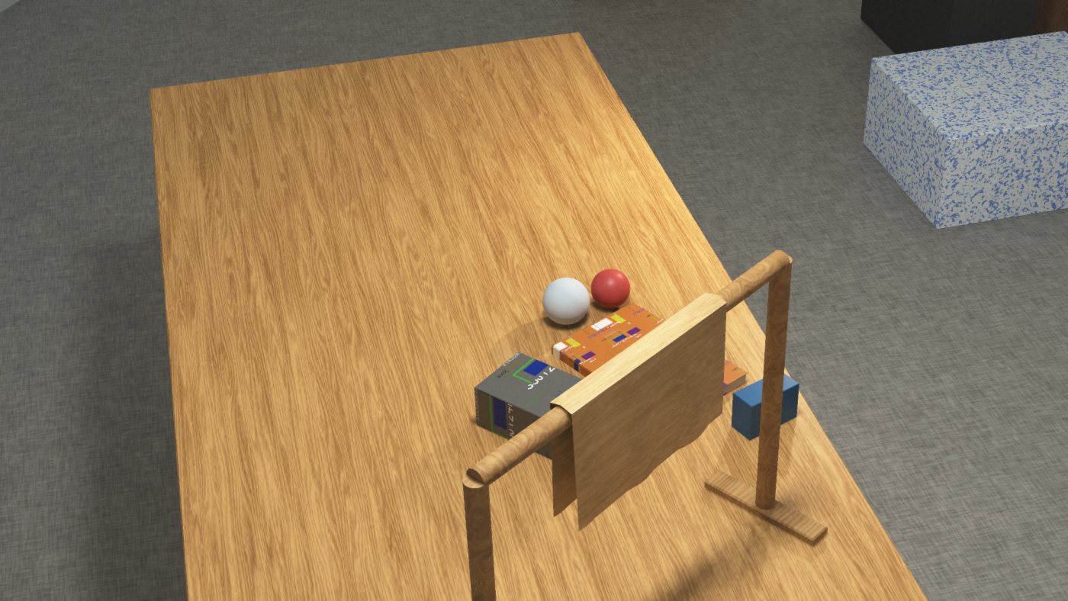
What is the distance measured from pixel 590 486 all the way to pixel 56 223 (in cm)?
270.5

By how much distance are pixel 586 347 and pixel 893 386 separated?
129.7 cm

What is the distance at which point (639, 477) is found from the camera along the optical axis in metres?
1.610

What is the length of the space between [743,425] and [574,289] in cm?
33.2

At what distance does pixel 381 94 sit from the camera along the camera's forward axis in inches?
112.18

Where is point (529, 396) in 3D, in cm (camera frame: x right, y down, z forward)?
(-0.5, 12.2, 200.8)

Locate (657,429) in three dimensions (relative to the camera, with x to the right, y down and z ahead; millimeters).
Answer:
(126, 132, 1611)

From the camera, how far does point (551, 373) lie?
204.6 cm

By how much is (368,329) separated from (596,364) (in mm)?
343

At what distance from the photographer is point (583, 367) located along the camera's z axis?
2.136m

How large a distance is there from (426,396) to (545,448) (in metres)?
0.207

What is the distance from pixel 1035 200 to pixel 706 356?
7.875ft

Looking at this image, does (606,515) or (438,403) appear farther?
(438,403)

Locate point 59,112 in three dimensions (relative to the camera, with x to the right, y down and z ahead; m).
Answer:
(-1.324, -0.525, 4.411)

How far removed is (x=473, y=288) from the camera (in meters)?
2.326

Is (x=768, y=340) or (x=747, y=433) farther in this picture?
(x=747, y=433)

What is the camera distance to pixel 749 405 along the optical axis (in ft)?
6.531

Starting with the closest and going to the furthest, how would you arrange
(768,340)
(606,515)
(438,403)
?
(768,340), (606,515), (438,403)

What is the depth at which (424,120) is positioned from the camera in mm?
2760

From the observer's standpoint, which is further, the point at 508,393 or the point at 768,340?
the point at 508,393

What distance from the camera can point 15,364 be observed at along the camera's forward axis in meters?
3.438

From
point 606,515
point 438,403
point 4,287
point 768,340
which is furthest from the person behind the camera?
point 4,287

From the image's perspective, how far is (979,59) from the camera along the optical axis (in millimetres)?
3940
